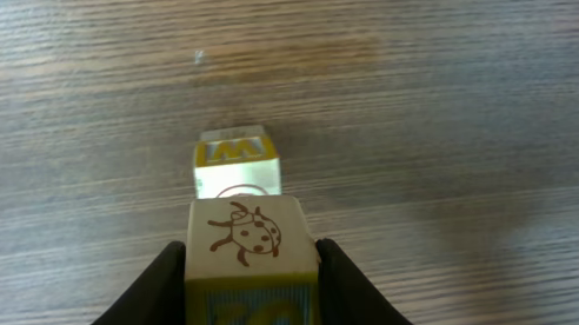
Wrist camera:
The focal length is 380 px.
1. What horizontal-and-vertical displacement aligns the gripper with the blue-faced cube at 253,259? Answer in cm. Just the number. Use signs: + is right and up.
(0, 1)
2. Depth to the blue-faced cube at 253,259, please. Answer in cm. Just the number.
8
